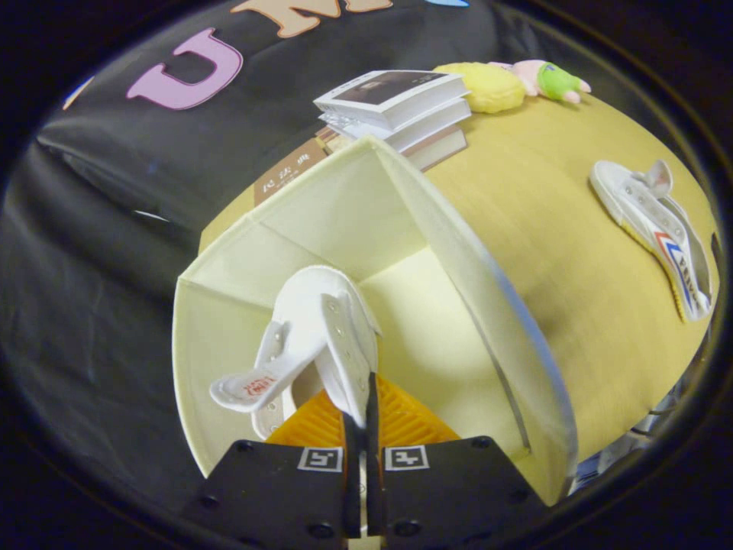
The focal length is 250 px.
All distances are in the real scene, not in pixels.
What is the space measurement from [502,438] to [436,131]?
412 millimetres

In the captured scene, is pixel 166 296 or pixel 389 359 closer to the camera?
pixel 389 359

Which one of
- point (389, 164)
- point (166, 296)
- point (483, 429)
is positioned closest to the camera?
point (389, 164)

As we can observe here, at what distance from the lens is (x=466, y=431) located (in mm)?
172

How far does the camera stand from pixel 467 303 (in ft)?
0.684

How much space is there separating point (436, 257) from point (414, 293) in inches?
1.82

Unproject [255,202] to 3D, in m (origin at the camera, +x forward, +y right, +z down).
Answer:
(0.422, -0.208, -0.160)

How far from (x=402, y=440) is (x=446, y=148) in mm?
354

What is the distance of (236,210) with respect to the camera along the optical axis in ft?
1.862

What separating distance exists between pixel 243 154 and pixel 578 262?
83.4 cm

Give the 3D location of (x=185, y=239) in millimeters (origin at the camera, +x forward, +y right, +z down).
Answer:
(693, -625, -149)

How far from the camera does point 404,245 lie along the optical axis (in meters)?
0.232

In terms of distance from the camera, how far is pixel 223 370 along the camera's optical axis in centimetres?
16.4

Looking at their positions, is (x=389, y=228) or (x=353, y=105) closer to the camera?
(x=389, y=228)

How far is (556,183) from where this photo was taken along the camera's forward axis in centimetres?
22.2

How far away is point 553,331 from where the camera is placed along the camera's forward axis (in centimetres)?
17.7

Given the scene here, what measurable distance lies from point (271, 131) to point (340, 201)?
659mm

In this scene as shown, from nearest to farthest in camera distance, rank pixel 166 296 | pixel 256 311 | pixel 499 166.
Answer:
1. pixel 256 311
2. pixel 499 166
3. pixel 166 296

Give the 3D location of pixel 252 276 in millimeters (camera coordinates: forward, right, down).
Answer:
(202, -99, 0)

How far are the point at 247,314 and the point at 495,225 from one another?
0.273 meters

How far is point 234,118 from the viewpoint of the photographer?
0.497 m

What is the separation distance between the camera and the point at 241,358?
0.185 metres

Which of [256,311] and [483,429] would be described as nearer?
[483,429]
